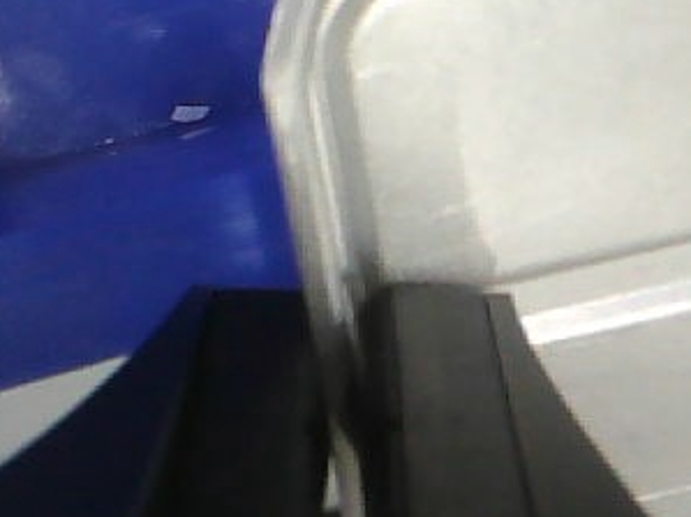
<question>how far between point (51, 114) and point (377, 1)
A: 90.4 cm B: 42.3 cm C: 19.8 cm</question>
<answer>C</answer>
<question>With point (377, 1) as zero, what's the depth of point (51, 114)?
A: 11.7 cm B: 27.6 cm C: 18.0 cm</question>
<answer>C</answer>
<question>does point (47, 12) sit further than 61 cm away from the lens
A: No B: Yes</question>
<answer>A</answer>
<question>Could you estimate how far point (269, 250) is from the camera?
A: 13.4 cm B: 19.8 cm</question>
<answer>A</answer>
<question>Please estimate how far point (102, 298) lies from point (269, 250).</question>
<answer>2.2 cm.</answer>
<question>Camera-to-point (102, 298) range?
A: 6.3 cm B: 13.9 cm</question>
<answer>B</answer>
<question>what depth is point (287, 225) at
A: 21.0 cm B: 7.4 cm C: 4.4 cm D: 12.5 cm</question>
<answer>D</answer>
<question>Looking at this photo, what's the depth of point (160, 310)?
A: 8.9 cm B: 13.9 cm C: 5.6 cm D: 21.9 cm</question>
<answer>B</answer>
